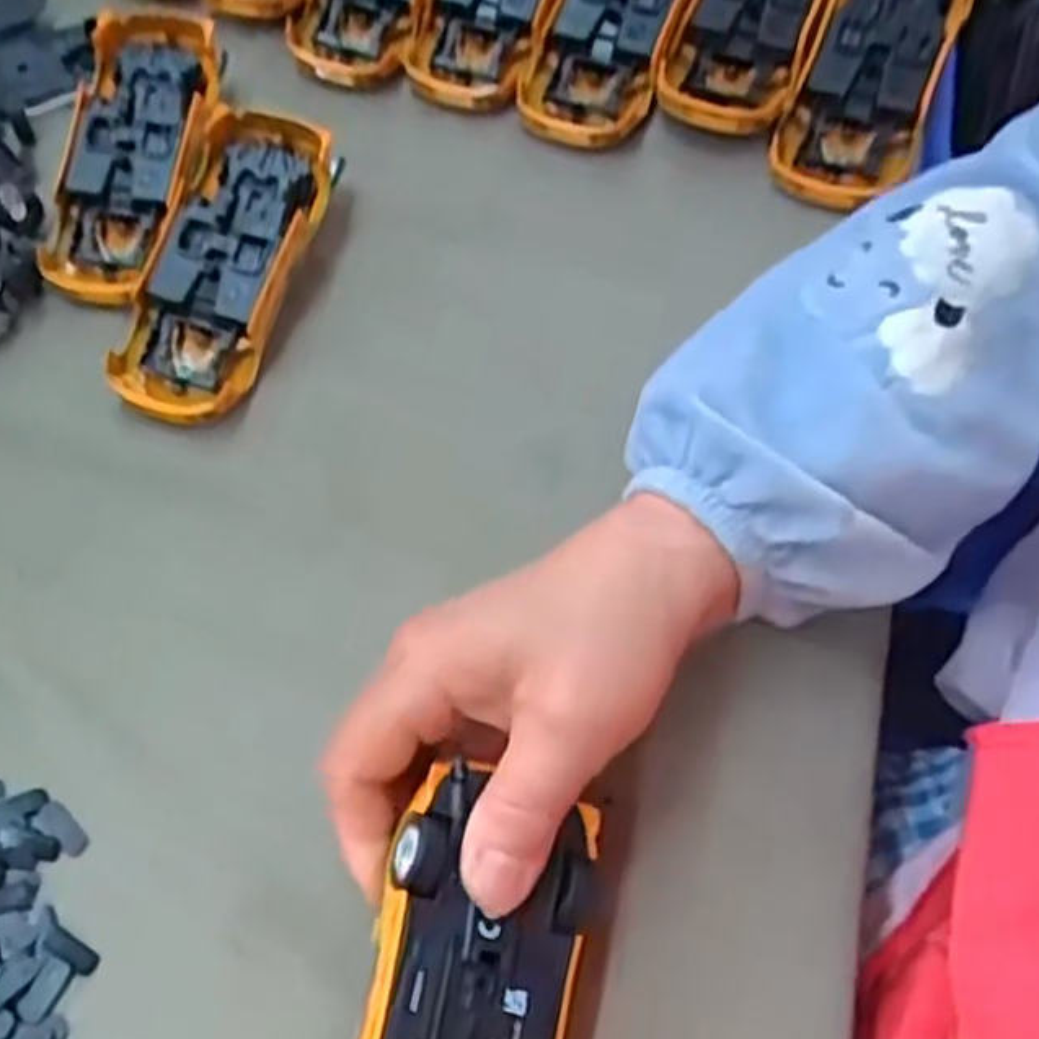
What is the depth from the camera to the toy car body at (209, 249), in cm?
43.9
